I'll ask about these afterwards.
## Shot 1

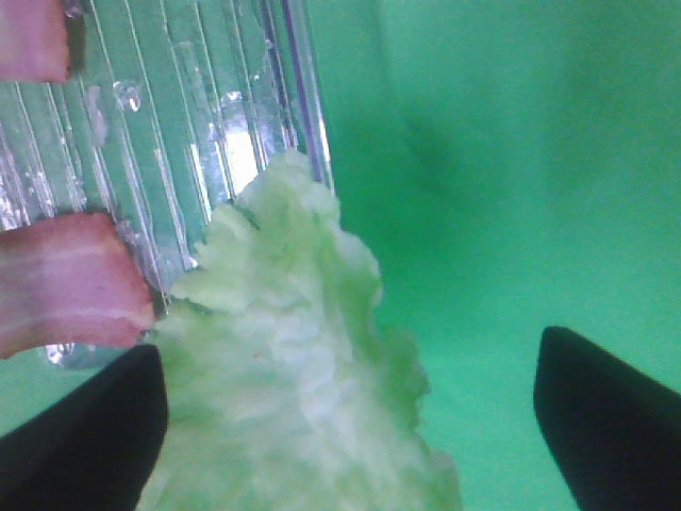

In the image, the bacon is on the left.
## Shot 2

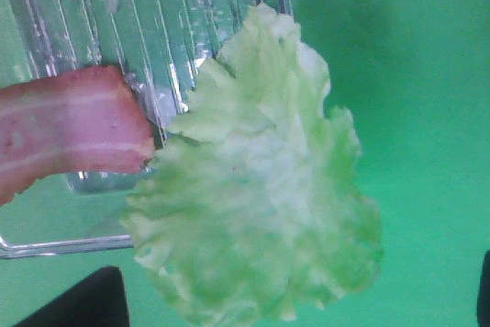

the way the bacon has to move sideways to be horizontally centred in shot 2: right.
